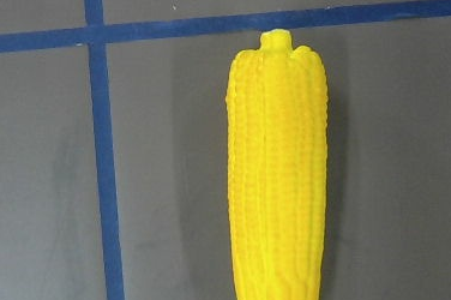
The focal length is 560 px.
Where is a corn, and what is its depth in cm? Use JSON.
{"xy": [276, 85], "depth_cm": 25.9}
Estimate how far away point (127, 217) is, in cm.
30.8
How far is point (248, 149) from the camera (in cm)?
26.6
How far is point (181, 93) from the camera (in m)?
0.305
